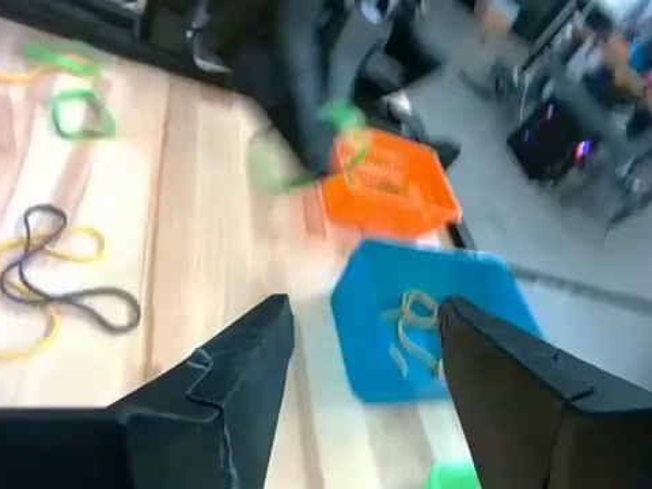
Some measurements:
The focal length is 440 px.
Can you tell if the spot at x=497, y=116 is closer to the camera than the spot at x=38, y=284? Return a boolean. false
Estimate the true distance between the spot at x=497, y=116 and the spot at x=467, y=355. about 157.9 inches
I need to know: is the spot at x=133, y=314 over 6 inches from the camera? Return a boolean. true
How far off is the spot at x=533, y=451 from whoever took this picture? about 2.7 inches
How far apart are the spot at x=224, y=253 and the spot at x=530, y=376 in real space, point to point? about 13.0 inches
